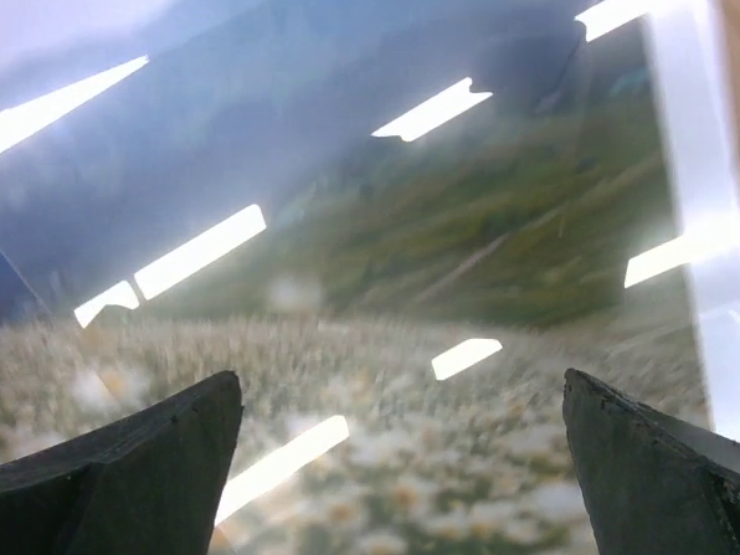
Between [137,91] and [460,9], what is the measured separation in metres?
0.108

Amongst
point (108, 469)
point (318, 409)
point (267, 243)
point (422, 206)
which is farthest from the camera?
point (318, 409)

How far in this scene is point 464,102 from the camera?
0.156m

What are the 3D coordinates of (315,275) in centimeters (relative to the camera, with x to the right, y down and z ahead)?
(-1.8, -0.1, 18.9)

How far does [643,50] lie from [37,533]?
6.37 inches

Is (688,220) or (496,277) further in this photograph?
(496,277)

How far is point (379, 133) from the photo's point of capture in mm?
166

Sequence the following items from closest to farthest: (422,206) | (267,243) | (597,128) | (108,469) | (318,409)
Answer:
(108,469)
(597,128)
(422,206)
(267,243)
(318,409)

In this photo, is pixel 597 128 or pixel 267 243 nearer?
pixel 597 128

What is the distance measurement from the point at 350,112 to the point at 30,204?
134 mm

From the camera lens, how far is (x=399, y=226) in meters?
0.175

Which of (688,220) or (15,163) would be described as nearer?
(688,220)

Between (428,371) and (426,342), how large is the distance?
0.012 meters

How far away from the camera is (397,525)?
224mm

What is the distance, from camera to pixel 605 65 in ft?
0.466

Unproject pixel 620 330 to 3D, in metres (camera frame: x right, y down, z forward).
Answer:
(0.080, 0.017, 0.166)

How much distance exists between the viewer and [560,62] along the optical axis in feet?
0.475

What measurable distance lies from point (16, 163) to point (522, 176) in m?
0.183

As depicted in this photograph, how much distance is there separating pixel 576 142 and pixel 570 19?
32 millimetres

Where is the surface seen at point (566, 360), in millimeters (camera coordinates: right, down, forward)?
(66, 28, 175)

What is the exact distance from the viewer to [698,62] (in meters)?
0.136

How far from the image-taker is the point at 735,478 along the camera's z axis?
0.070m

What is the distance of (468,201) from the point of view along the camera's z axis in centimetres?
16.6
